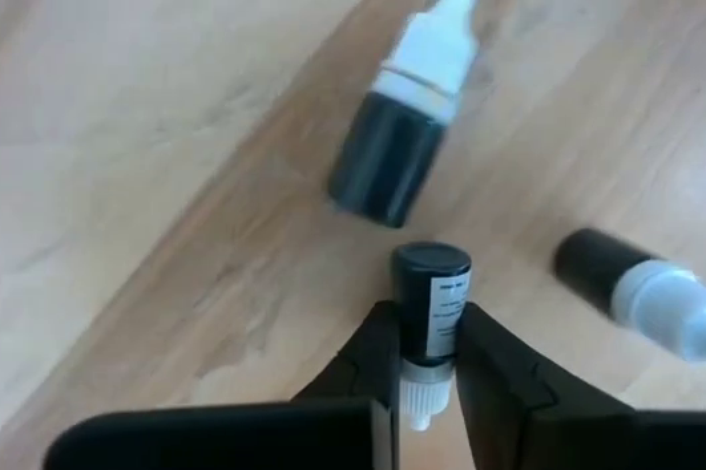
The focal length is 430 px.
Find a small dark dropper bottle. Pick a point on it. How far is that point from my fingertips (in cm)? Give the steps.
Where the fingertips would meet: pixel (427, 318), depth ≈ 11.0 cm
Small dark dropper bottle: pixel (408, 106), depth ≈ 8.3 cm
Ahead = object depth − fingertip depth = 8.3 − 11.0 = -2.7 cm
Right of the fingertips ≈ -0.6 cm
Down from the fingertips ≈ -4.5 cm
Distance = √(ahead² + right² + down²) = √((-2.7)² + (-0.6)² + (-4.5)²) = 5.3 cm
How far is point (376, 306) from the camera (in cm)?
10.6
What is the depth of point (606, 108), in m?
0.109
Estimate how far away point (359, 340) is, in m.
0.083
